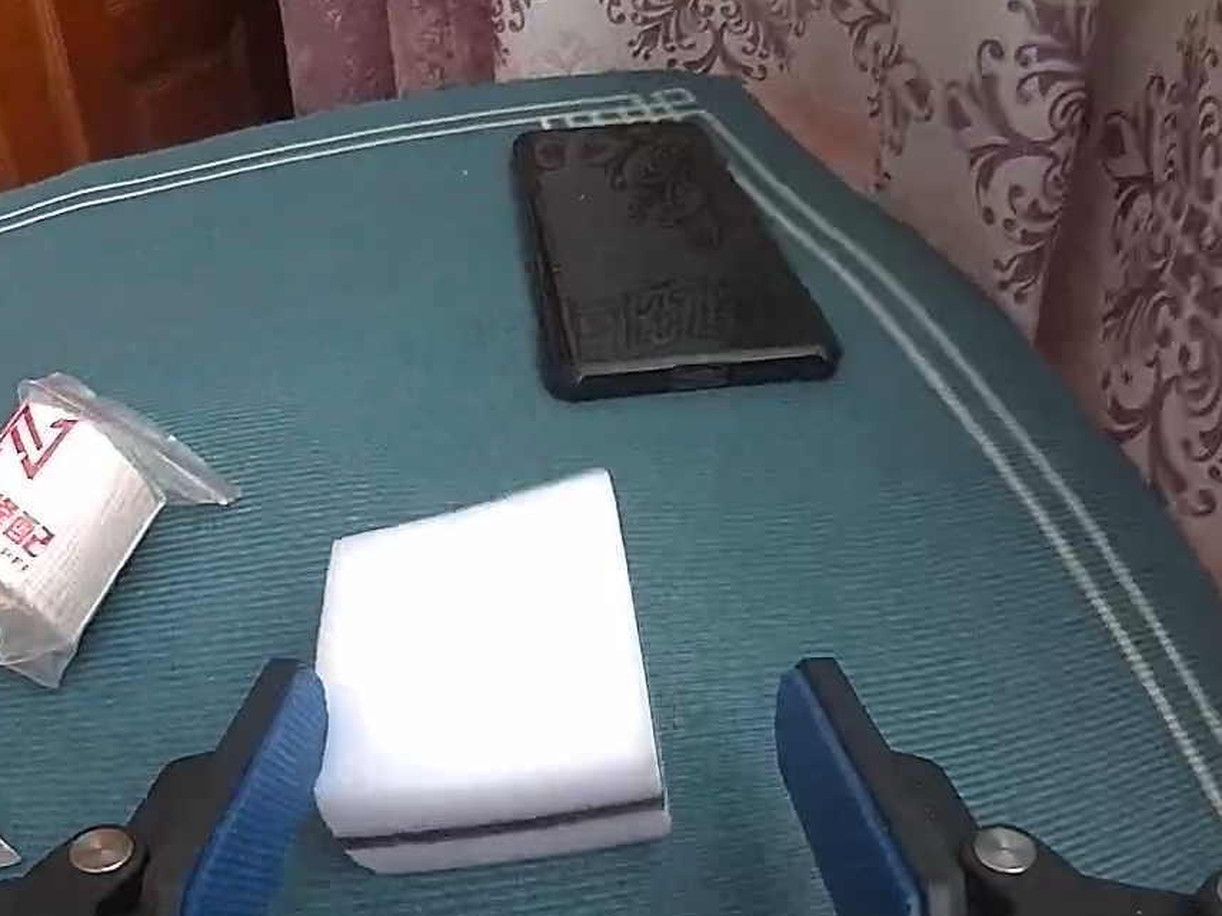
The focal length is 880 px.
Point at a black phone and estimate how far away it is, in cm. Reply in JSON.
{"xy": [658, 279], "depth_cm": 24.7}
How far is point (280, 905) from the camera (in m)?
0.126
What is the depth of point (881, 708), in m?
0.149
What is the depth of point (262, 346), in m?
0.247
